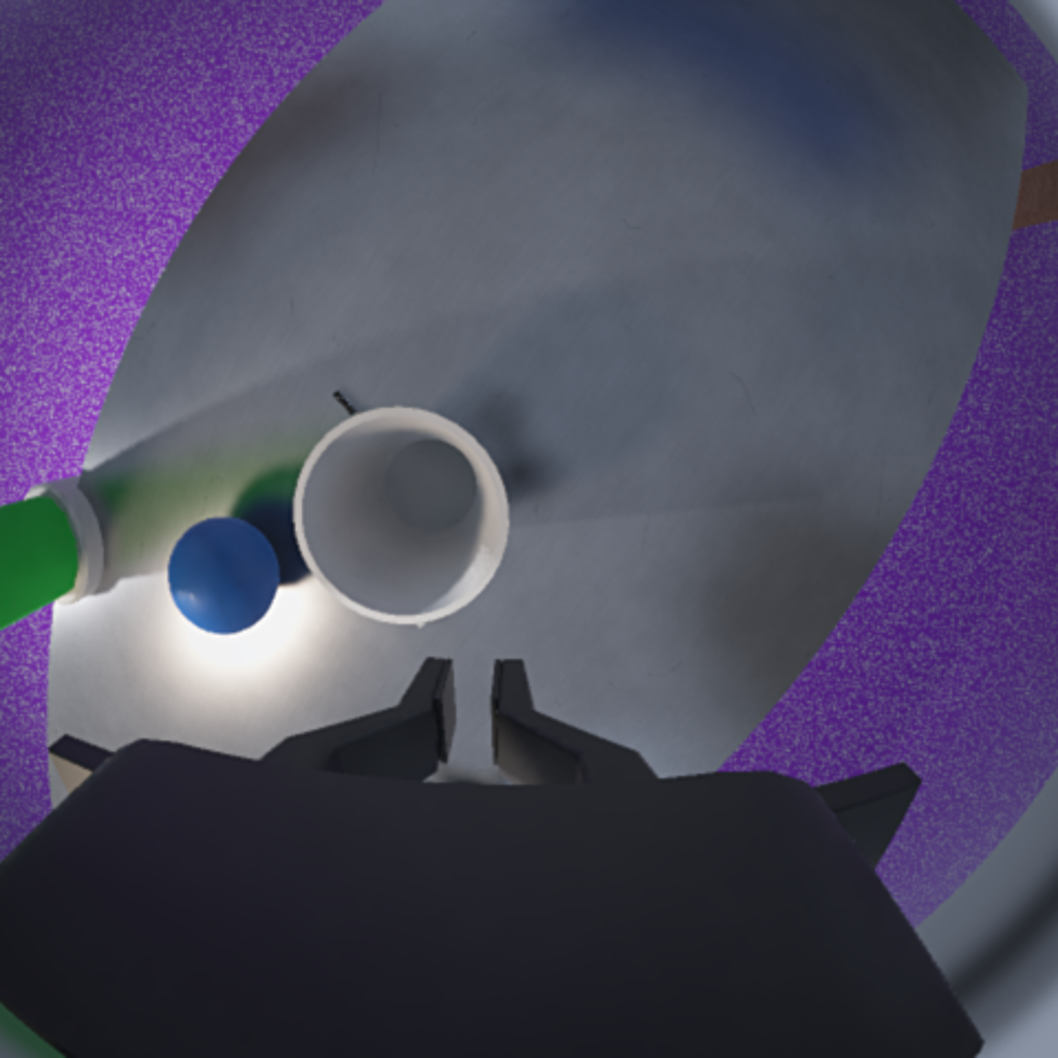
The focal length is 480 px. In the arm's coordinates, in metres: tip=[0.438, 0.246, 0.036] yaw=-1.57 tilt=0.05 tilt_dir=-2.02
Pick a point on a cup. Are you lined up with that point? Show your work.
Cup: pixel (402, 514)
Where the gripper would land: (483, 583)
Gap right in the image ≈ -0.046 m
Gap up in the image ≈ 0.008 m
Image right, in the arm's axes = (cos(yaw), sin(yaw)) = (cos(-1.57), sin(-1.57)) = (0.001, -1.000)
Image up, in the arm's axes = (-sin(yaw), cos(yaw)) = (1.000, 0.001)
Move = gap right · image right + gap up · image up = -0.046 · (0.001, -1.000) + 0.008 · (1.000, 0.001) = (0.008, 0.046) m
Goal = tip + move = (0.438, 0.246) + (0.008, 0.046) = (0.446, 0.292) m
Length of the move = √(0.008² + 0.046²) = 0.047 m
Lined up (within 0.02 m)? 0.047 ≥ 0.02, so no
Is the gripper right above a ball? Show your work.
Ball: pixel (223, 576)
Where the gripper would land: (483, 583)
Gap right in the image ≈ -0.125 m
Gap up in the image ≈ -0.009 m
Image right, in the arm's axes = (cos(yaw), sin(yaw)) = (cos(-1.57), sin(-1.57)) = (0.001, -1.000)
Image up, in the arm's axes = (-sin(yaw), cos(yaw)) = (1.000, 0.001)
Move = gap right · image right + gap up · image up = -0.125 · (0.001, -1.000) + (-0.009) · (1.000, 0.001) = (-0.009, 0.125) m
Goal = tip + move = (0.438, 0.246) + (-0.009, 0.125) = (0.429, 0.371) m
Length of the move = √((-0.009)² + 0.125²) = 0.125 m
Lined up (within 0.02 m)? 0.125 ≥ 0.02, so no
